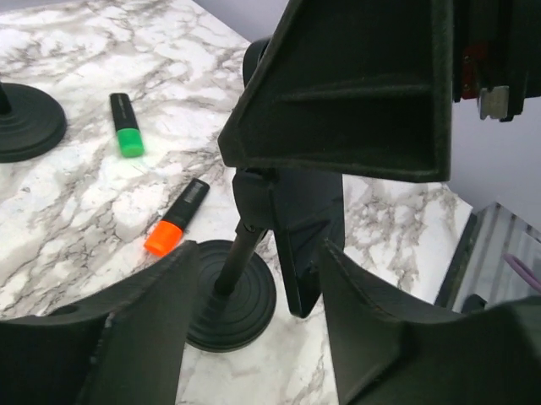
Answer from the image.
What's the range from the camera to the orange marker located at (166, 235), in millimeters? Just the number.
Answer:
336
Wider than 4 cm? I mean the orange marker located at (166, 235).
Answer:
no
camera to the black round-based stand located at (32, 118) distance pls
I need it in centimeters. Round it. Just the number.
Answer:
36
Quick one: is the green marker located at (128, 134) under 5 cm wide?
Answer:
yes
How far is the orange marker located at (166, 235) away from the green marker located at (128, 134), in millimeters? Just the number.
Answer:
144
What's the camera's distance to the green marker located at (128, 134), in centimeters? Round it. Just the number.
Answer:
39
